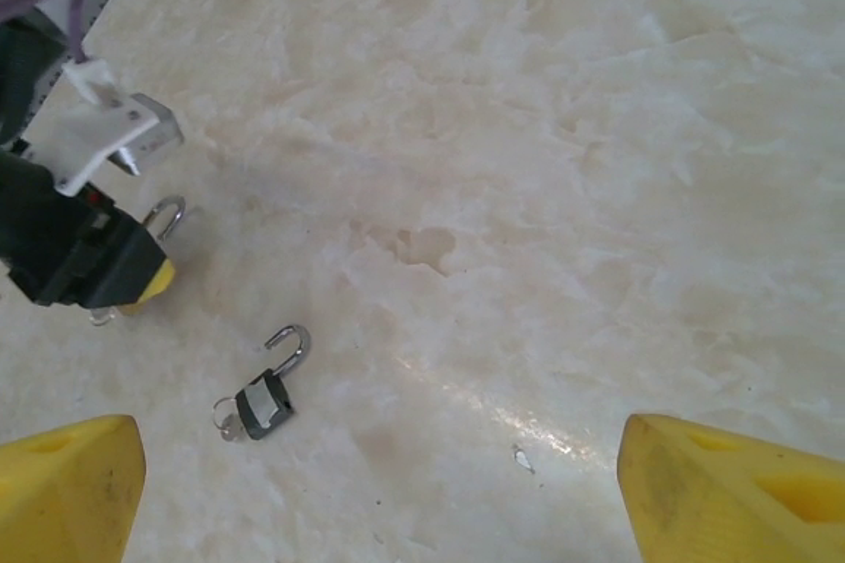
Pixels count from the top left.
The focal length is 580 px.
Operator: Should the jaws be shifted right to match up with the small grey padlock? Write 1 for yes and 0 for no.
Robot: 0
Operator: would 30 cm of forward travel leave the gripper short of the small grey padlock
Write 1 for yes and 0 for no.
Robot: 0
